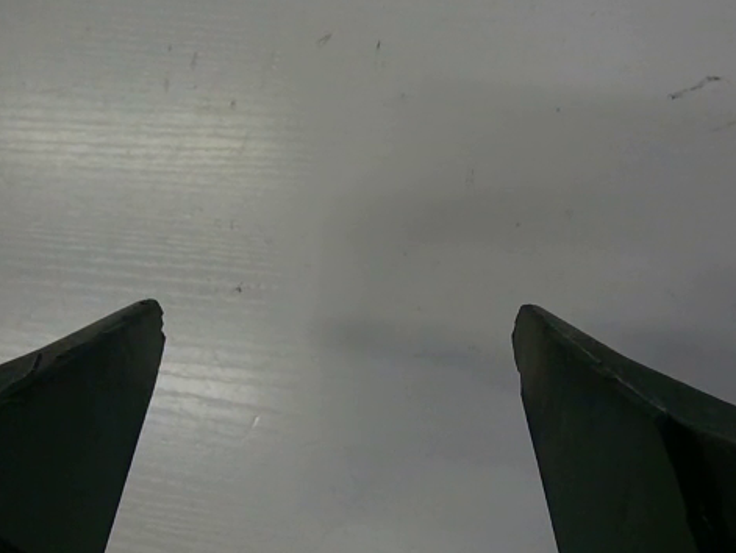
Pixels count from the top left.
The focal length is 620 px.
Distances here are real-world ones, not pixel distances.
Give me the direct distance from pixel (177, 347) to pixel (17, 499). Roughly is fine.

Estimated: 15 centimetres.

Where along the depth axis is pixel (177, 347), counting from the camera? Roughly is fine.

Pixel (177, 347) sits about 24 centimetres away.

Tell me how far into the scene pixel (635, 267) sits, measured from the camera. Roughly is fine.

About 22 centimetres from the camera.

What distance is pixel (478, 520) from the camera at? Roughly is fine.

Pixel (478, 520) sits about 23 centimetres away.

Could you estimate how far pixel (278, 525) is from the camera? Roughly is fine.

I'd say 24 centimetres.

Say the depth of pixel (185, 139). Roughly is fine.

I'd estimate 23 centimetres.

